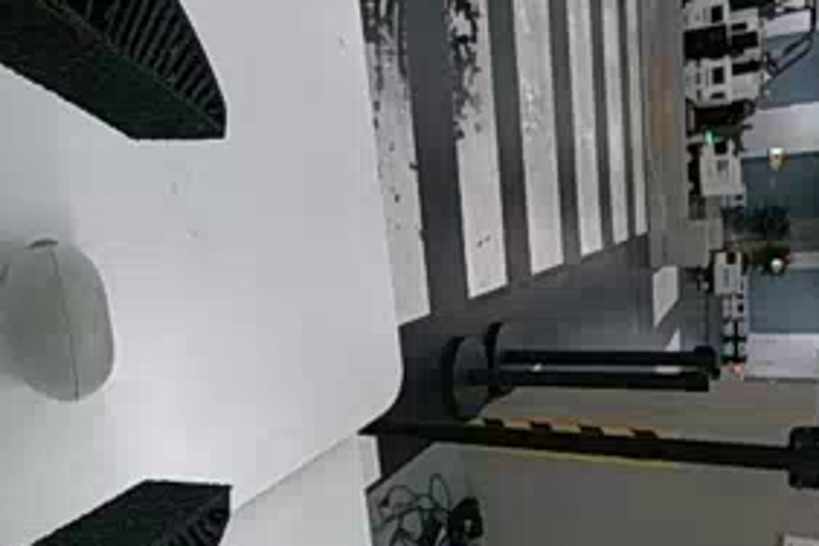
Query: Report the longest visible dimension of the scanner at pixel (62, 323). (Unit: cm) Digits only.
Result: 6.6
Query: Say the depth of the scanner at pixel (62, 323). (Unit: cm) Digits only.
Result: 23.7
